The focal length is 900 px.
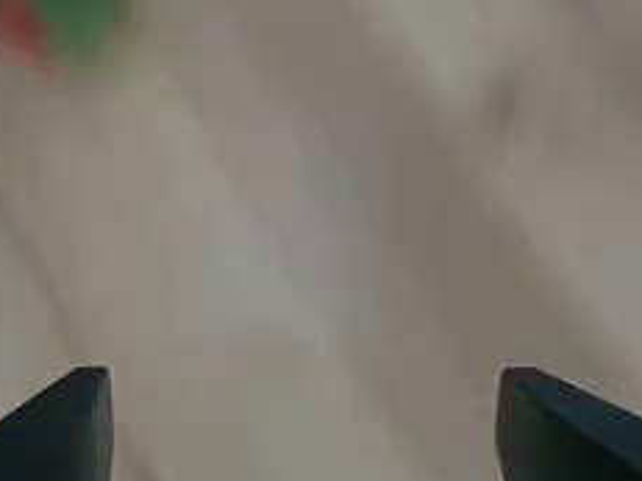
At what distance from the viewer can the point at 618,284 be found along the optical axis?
18.5 centimetres

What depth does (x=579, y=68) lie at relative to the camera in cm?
19.0

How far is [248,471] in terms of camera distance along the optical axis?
18.7 cm

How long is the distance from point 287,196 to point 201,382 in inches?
1.70

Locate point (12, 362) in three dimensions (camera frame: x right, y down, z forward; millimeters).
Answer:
(-68, 27, 192)

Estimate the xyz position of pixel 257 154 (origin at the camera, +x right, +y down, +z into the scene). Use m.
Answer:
(-0.014, -0.018, 0.193)

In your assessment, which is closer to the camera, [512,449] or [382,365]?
[512,449]

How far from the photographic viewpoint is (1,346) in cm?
19.3

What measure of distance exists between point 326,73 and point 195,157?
3.3 centimetres

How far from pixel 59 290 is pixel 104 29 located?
5.6 cm

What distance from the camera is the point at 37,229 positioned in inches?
7.66

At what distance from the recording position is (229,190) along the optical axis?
192mm

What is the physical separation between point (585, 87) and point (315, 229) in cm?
6.2

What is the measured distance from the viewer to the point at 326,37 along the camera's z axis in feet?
0.636

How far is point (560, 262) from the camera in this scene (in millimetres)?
186

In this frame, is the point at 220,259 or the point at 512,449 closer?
the point at 512,449

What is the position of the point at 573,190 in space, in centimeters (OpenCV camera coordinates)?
(5.1, -1.0, 18.8)

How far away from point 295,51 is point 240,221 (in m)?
0.038

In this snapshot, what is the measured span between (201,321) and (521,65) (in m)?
0.085

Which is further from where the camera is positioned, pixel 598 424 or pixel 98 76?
pixel 98 76

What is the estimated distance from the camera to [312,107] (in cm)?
19.3
